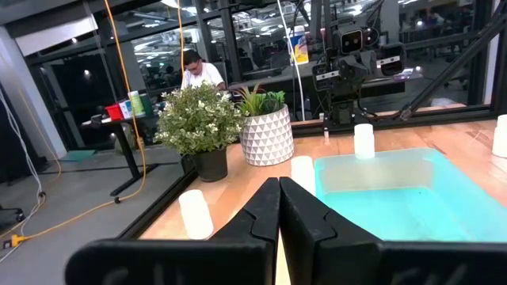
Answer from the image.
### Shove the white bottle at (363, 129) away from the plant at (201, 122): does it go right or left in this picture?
right

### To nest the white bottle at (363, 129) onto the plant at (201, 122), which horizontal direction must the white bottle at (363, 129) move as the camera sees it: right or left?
left

